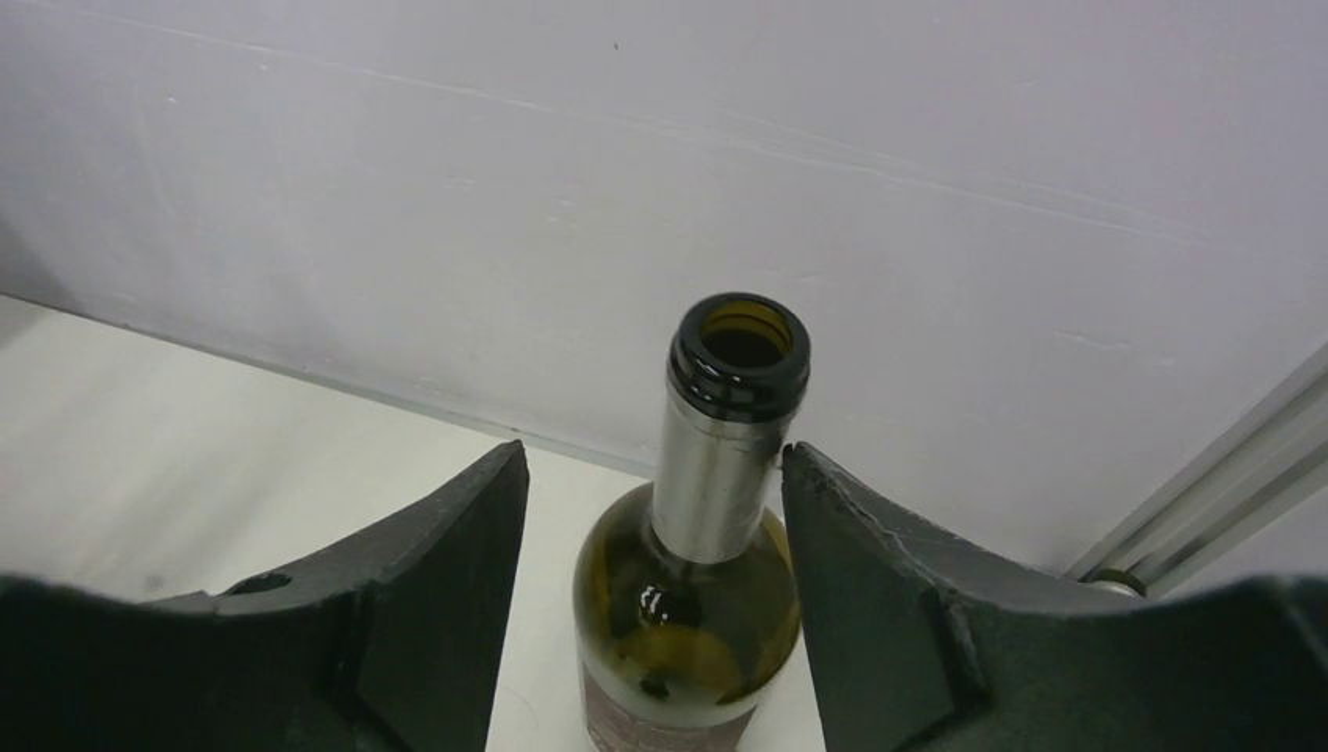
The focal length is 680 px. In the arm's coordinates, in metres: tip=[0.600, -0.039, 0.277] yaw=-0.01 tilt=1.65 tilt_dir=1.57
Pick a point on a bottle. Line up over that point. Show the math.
Bottle: at (685, 596)
Going straight down, the gripper lands at: (653, 454)
Error right in the image ≈ 0.013 m
Error up in the image ≈ -0.006 m
Image right, in the arm's axes = (cos(yaw), sin(yaw)) = (cos(-0.01), sin(-0.01)) = (1.000, -0.010)
Image up, in the arm's axes = (-sin(yaw), cos(yaw)) = (0.010, 1.000)
Move = error right · image right + error up · image up = 0.013 · (1.000, -0.010) + (-0.006) · (0.010, 1.000) = (0.013, -0.006) m
Goal = tip + move = (0.600, -0.039) + (0.013, -0.006) = (0.613, -0.045) m
Length of the move = √(0.013² + (-0.006)²) = 0.014 m
Lined up already (within 0.02 m)? 0.014 < 0.02, so yes
